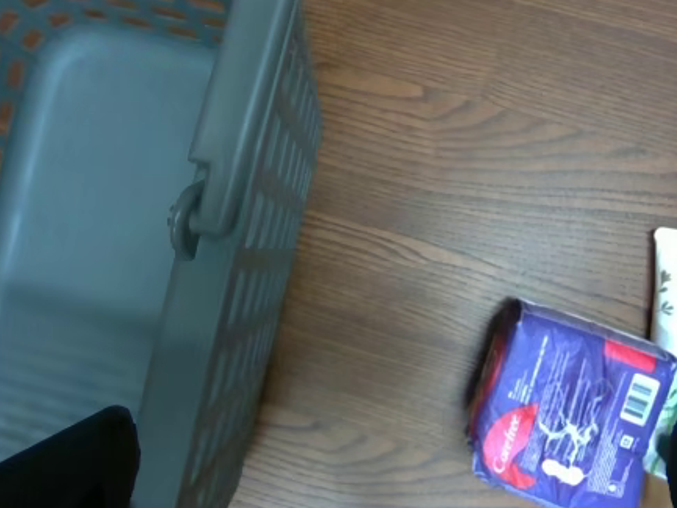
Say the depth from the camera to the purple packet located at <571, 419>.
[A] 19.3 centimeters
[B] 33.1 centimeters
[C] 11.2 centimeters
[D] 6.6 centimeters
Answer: B
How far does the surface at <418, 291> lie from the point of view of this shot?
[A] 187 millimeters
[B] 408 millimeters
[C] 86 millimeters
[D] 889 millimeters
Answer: B
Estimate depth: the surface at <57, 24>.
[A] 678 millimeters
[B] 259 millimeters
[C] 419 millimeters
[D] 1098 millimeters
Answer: C
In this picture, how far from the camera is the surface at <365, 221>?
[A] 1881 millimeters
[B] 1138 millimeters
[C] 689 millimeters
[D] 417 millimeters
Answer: D
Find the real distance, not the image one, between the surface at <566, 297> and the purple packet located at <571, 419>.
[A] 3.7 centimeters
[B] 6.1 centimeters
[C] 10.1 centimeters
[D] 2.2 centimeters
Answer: C
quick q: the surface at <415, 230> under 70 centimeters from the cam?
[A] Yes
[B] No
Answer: A
